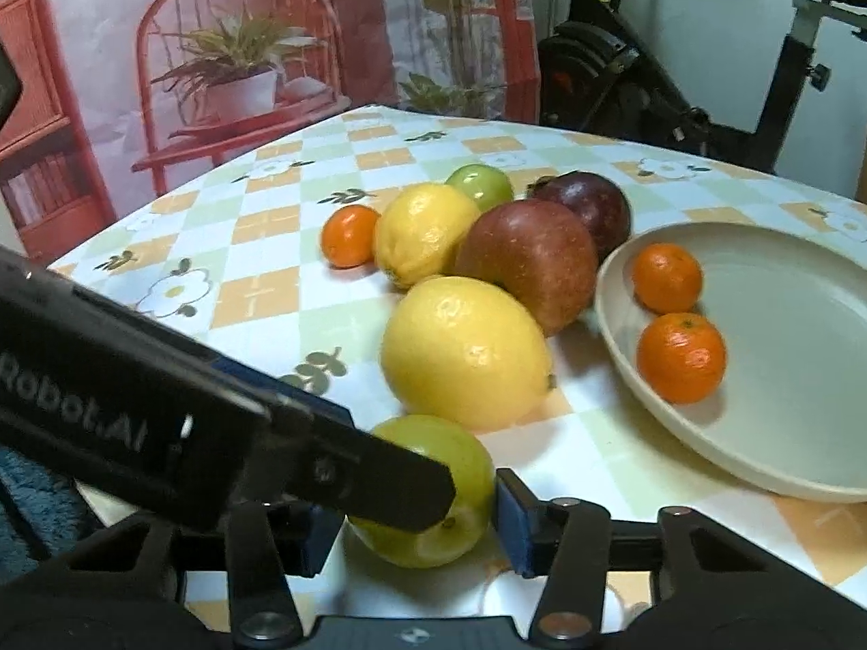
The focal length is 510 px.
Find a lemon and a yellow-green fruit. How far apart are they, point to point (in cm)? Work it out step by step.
Lemon: at (465, 356), depth ≈ 17.2 cm
Yellow-green fruit: at (438, 439), depth ≈ 12.7 cm
Gap across the image ≈ 2.3 cm
Depth gap = 17.2 - 12.7 = 4.5 cm
Total distance = sqrt(gap across the image^2 + depth gap^2) = sqrt(2.3^2 + 4.5^2) = 5.1 cm
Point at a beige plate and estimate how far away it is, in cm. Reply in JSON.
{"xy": [833, 402], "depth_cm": 17.4}
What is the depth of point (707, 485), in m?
0.163
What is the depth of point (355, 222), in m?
0.294
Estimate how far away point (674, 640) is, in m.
0.049
